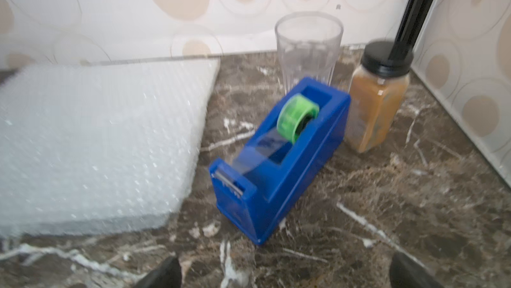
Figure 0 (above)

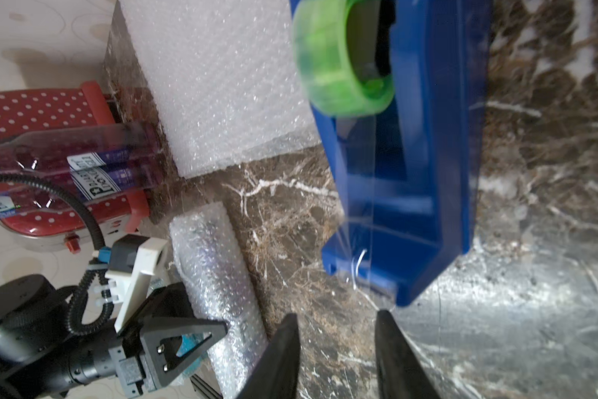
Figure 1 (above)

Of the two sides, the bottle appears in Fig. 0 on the right.
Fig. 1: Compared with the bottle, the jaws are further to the right in the image.
